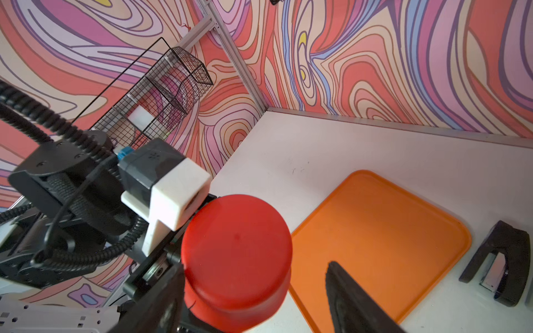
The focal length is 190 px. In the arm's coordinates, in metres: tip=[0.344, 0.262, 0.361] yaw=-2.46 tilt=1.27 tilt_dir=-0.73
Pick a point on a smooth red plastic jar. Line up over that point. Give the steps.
Smooth red plastic jar: pixel (237, 244)
Where the gripper would land: (258, 272)
Gap right in the image ≈ -0.008 m
Gap up in the image ≈ 0.011 m
Image right, in the arm's axes = (cos(yaw), sin(yaw)) = (cos(-2.46), sin(-2.46)) = (-0.777, -0.630)
Image up, in the arm's axes = (-sin(yaw), cos(yaw)) = (0.630, -0.777)
Move = gap right × image right + gap up × image up = -0.008 × (-0.777, -0.630) + 0.011 × (0.630, -0.777) = (0.013, -0.004) m
Target = tip + move = (0.344, 0.262) + (0.013, -0.004) = (0.357, 0.258) m
Distance to move = √(0.013² + (-0.004)²) = 0.014 m
Lined up already (within 0.02 m)? 0.014 < 0.02, so yes
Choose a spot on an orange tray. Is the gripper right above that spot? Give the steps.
Orange tray: pixel (393, 239)
Where the gripper would land: (258, 272)
Gap right in the image ≈ 0.120 m
Gap up in the image ≈ 0.128 m
Image right, in the arm's axes = (cos(yaw), sin(yaw)) = (cos(-2.46), sin(-2.46)) = (-0.777, -0.630)
Image up, in the arm's axes = (-sin(yaw), cos(yaw)) = (0.630, -0.777)
Move = gap right × image right + gap up × image up = 0.120 × (-0.777, -0.630) + 0.128 × (0.630, -0.777) = (-0.013, -0.175) m
Target = tip + move = (0.344, 0.262) + (-0.013, -0.175) = (0.331, 0.087) m
Distance to move = √((-0.013)² + (-0.175)²) = 0.175 m
Lined up (within 0.02 m)? 0.175 ≥ 0.02, so no
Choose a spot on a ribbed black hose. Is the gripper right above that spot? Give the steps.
Ribbed black hose: pixel (82, 141)
Where the gripper would land: (258, 272)
Gap right in the image ≈ -0.093 m
Gap up in the image ≈ 0.065 m
Image right, in the arm's axes = (cos(yaw), sin(yaw)) = (cos(-2.46), sin(-2.46)) = (-0.777, -0.630)
Image up, in the arm's axes = (-sin(yaw), cos(yaw)) = (0.630, -0.777)
Move = gap right × image right + gap up × image up = -0.093 × (-0.777, -0.630) + 0.065 × (0.630, -0.777) = (0.113, 0.008) m
Target = tip + move = (0.344, 0.262) + (0.113, 0.008) = (0.457, 0.270) m
Distance to move = √(0.113² + 0.008²) = 0.113 m
Lined up (within 0.02 m)? 0.113 ≥ 0.02, so no
